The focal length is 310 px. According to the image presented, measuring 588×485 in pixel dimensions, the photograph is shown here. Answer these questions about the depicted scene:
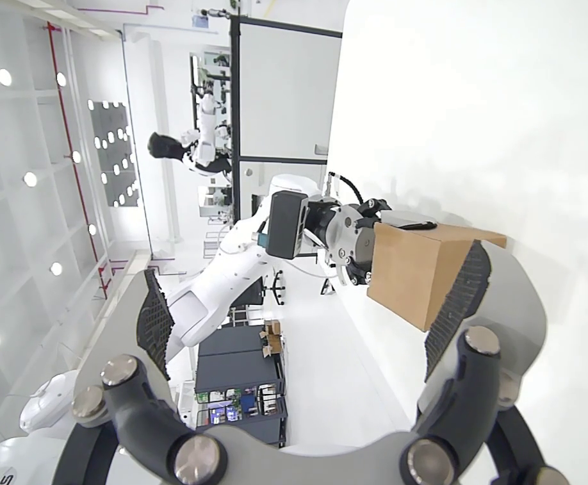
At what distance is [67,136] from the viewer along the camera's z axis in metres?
5.843

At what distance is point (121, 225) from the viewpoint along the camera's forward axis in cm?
651.6

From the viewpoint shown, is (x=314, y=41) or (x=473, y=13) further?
(x=314, y=41)

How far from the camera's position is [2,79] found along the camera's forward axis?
4.422 meters

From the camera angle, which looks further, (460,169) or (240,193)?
(240,193)

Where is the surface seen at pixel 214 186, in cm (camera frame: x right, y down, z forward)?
(-167.1, -109.2, 647.3)

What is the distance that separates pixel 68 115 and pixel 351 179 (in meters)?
7.108

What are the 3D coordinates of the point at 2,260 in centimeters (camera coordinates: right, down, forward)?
(-414.8, 26.4, 446.4)

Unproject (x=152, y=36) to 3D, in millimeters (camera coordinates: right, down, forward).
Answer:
(-2633, -3762, 5828)

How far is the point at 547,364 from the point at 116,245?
24.579 feet

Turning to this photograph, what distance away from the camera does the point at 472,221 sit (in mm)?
299

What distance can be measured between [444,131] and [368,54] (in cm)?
27.5

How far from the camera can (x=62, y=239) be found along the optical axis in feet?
18.032

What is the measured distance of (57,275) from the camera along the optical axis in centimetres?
540.3

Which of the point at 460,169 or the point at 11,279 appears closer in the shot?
the point at 460,169

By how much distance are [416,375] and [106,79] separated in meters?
7.447

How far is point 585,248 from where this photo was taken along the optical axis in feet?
0.620

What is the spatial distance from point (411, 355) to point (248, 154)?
28.91 inches

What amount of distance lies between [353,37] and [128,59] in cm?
688.4

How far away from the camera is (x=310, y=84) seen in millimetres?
897

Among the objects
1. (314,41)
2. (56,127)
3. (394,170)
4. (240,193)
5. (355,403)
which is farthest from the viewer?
(56,127)

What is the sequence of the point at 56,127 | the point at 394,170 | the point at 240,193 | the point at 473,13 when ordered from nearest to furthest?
the point at 473,13, the point at 394,170, the point at 240,193, the point at 56,127

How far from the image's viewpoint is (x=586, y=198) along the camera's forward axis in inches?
7.45
